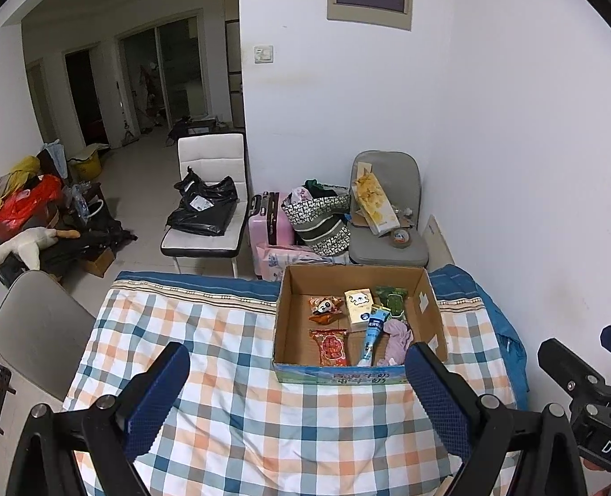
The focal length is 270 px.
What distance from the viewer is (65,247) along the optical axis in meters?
1.405

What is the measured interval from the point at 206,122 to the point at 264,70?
9.728 feet

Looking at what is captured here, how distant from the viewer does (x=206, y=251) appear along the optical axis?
1.301 metres

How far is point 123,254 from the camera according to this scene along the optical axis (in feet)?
6.245

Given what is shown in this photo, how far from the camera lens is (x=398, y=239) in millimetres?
1311

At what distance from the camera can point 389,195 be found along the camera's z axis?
1.441 meters

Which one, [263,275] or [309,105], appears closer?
[309,105]

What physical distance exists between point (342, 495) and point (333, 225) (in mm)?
1176

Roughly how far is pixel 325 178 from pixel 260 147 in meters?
0.408

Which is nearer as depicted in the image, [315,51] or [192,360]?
[192,360]

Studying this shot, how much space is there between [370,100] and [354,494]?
148.6 centimetres

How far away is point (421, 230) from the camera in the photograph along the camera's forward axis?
4.775 feet

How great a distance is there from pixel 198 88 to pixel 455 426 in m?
4.889

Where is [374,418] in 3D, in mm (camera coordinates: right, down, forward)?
(147, 348, 470)

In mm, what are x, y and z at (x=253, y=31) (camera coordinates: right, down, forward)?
(-231, -1031, 977)

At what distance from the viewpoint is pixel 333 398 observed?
0.503 metres

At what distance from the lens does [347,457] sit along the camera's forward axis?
412 millimetres

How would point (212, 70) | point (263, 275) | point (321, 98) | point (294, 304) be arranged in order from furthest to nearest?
point (212, 70), point (263, 275), point (321, 98), point (294, 304)

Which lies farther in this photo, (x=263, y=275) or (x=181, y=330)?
(x=263, y=275)

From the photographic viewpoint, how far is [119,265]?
5.939 feet

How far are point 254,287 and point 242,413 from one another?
340mm

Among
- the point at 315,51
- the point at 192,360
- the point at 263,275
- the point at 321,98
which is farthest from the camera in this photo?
the point at 263,275

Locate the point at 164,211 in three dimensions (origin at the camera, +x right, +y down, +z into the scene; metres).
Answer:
(-1.336, -0.364, 2.342)
